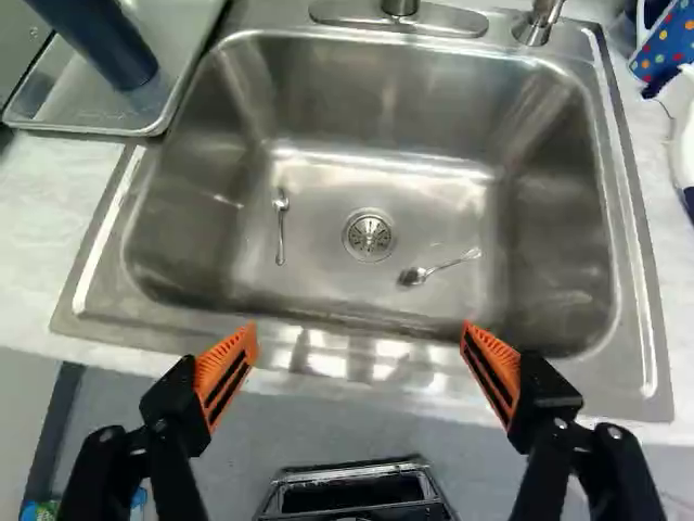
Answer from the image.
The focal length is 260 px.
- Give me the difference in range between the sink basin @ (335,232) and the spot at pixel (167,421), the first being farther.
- 41.4 centimeters
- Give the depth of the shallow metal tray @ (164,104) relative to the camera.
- 32.8 centimeters
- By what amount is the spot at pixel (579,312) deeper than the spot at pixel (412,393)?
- 4.6 centimeters
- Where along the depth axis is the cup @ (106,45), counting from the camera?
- 28.7 centimeters
